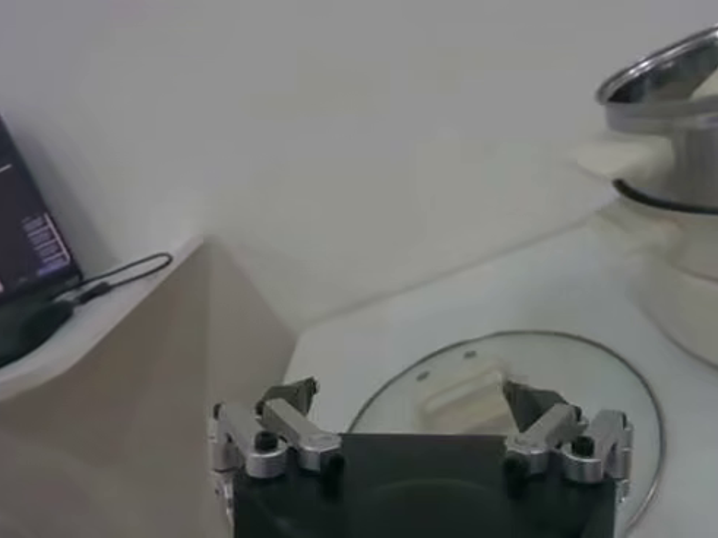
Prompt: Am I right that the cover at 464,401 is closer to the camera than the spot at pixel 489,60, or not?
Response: yes

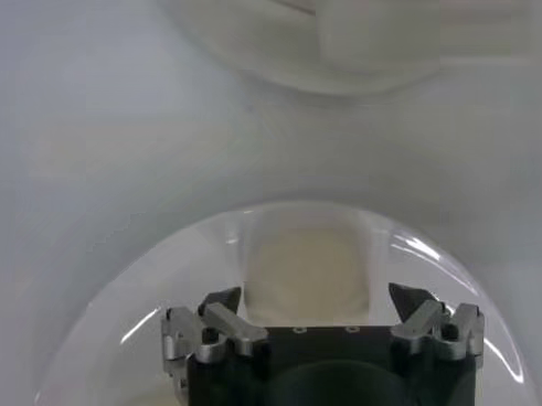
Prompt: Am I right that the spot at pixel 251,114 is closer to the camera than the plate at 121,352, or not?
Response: no

